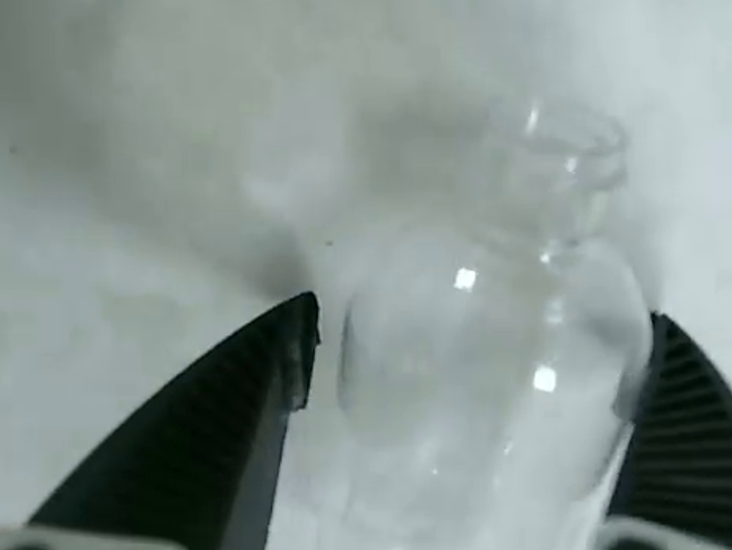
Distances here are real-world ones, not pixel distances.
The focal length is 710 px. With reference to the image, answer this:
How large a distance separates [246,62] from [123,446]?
59 millimetres

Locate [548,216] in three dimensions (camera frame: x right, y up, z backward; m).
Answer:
(0.030, 0.010, -0.117)

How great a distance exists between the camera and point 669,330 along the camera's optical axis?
12.0cm

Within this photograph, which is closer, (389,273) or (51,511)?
(51,511)

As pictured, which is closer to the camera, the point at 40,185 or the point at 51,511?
the point at 51,511

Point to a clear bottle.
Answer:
(499, 319)

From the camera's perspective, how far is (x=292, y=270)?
128 mm

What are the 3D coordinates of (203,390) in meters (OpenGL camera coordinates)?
(-0.024, -0.017, -0.108)

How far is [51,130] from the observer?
119 mm

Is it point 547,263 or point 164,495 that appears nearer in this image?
point 164,495

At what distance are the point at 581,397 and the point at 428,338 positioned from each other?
31mm

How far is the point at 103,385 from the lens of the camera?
0.482ft

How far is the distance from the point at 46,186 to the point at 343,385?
65 mm

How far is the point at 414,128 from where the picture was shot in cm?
11.3

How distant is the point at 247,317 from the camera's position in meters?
0.135

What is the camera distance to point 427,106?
0.111 meters

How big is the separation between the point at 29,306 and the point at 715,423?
0.121m

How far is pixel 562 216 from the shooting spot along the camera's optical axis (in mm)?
117
